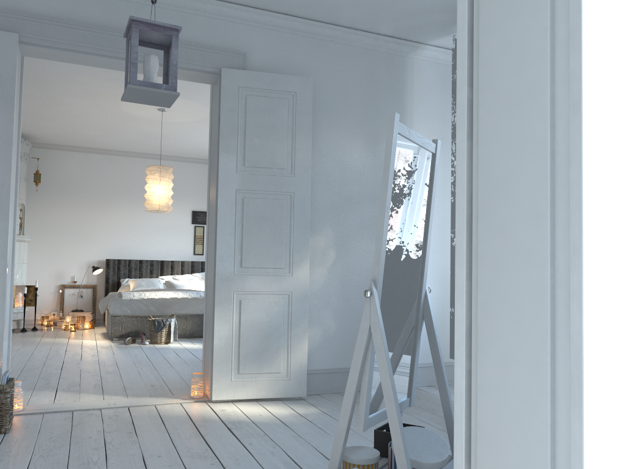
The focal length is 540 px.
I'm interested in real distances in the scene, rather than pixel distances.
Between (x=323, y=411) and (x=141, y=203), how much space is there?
644 cm

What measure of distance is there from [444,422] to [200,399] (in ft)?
5.45

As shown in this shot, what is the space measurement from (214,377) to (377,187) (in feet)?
6.34

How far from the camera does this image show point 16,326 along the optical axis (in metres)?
7.85

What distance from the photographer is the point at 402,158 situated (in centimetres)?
202

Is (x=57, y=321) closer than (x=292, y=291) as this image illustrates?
No

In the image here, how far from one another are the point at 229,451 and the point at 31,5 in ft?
9.81

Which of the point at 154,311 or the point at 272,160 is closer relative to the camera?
the point at 272,160

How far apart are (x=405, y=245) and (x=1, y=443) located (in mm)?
2321

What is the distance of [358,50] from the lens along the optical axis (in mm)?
4346

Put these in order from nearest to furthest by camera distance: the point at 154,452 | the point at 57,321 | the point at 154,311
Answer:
1. the point at 154,452
2. the point at 154,311
3. the point at 57,321

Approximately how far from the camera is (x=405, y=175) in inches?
81.1

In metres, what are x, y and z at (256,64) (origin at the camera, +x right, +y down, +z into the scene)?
(-0.42, -1.33, 4.01)

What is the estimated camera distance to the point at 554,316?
1.06m

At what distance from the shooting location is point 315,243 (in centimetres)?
414

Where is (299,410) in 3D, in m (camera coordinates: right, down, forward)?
(-0.09, 1.10, 3.58)

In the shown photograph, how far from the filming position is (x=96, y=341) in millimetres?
6651

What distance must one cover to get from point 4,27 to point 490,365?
353 centimetres

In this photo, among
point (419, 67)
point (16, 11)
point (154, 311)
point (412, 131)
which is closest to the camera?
point (412, 131)

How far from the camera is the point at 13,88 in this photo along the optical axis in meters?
3.31

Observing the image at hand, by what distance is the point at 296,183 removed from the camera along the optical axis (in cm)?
393

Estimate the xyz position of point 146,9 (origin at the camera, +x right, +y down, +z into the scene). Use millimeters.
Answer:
(-1143, -1614, 3718)

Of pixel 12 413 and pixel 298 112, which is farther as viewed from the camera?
pixel 298 112
